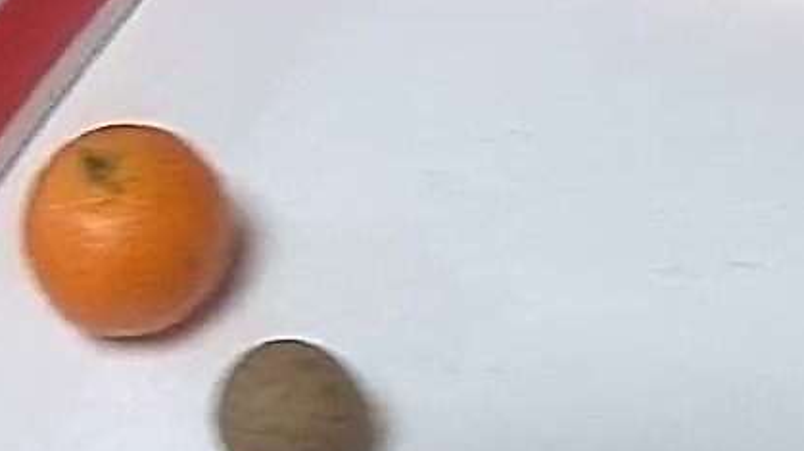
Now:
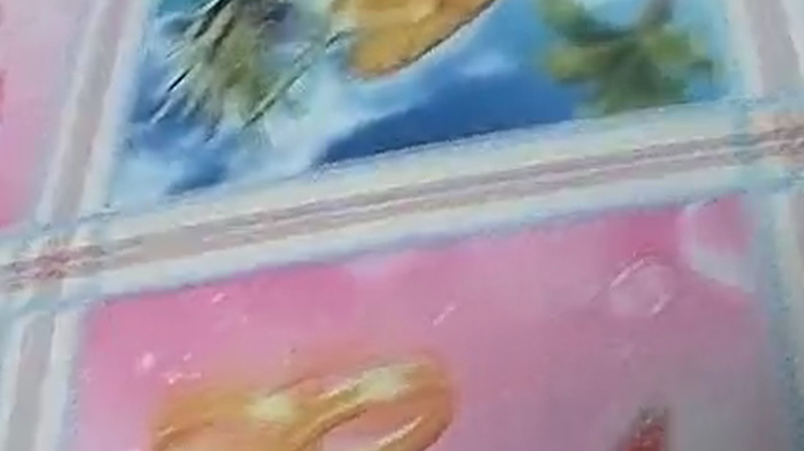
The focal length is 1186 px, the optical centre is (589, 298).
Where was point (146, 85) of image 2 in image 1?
out of view
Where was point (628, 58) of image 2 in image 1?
out of view
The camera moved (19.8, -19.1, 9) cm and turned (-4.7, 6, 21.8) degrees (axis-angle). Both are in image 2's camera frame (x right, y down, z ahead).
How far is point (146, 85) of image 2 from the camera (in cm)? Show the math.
In image 1: out of view, so can't triangulate
Depth by eye ≈ 24.5 cm
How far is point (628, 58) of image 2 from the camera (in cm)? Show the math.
In image 1: out of view, so can't triangulate
Depth by eye ≈ 22.6 cm
